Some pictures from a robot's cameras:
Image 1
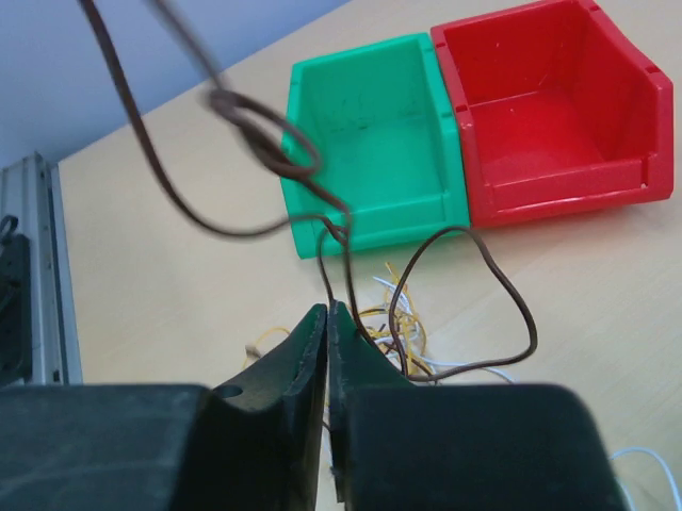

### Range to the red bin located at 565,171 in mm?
262 millimetres.

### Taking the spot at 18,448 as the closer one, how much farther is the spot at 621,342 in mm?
204 millimetres.

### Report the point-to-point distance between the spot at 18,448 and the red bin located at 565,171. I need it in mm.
291 millimetres.

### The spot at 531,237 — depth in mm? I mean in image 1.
292 millimetres.

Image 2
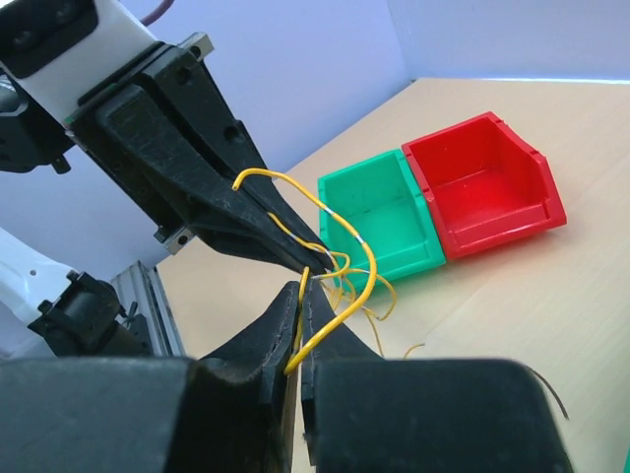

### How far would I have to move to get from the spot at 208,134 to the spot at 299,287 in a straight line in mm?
94 millimetres.

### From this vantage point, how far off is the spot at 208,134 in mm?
184 millimetres.

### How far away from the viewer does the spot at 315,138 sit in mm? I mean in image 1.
371 millimetres.

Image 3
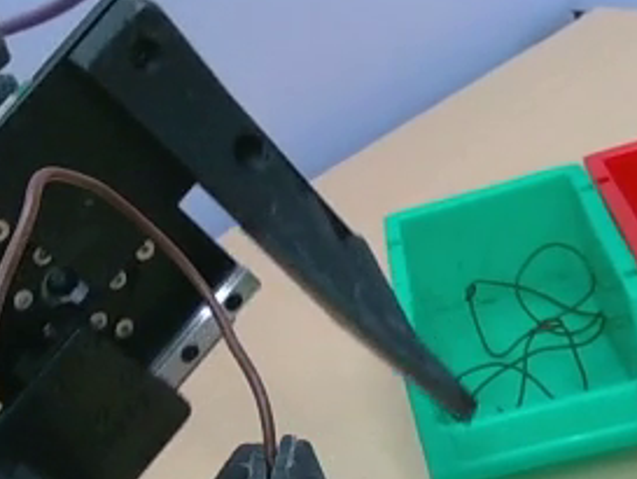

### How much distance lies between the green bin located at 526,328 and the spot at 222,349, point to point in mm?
215 millimetres.

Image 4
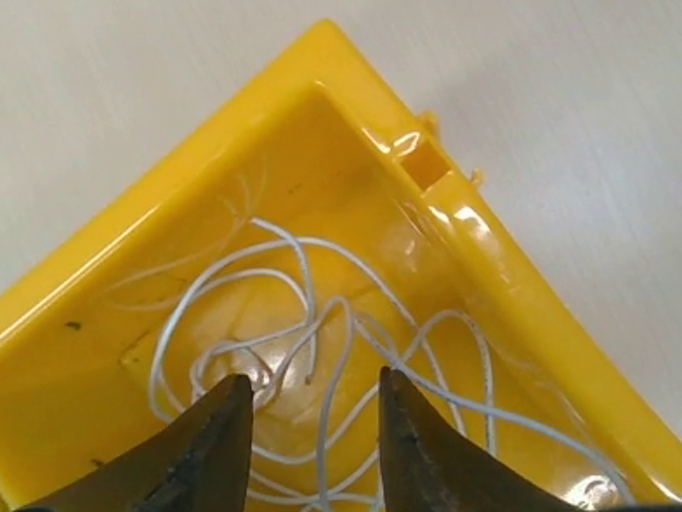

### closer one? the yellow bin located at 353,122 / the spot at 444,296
The yellow bin located at 353,122.

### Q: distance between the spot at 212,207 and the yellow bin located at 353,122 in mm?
38 millimetres.

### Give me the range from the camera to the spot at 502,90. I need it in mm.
204 millimetres.

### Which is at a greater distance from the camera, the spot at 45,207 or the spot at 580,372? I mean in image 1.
The spot at 45,207.

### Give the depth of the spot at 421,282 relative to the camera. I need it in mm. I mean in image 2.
431 millimetres.

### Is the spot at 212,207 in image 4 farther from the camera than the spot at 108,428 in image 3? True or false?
False.

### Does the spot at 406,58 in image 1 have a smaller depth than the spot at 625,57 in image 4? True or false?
False.

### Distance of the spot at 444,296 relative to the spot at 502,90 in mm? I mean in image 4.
62 millimetres.

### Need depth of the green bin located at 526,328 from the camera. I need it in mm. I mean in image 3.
548 millimetres.

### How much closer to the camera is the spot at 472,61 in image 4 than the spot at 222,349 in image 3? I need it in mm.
439 millimetres.

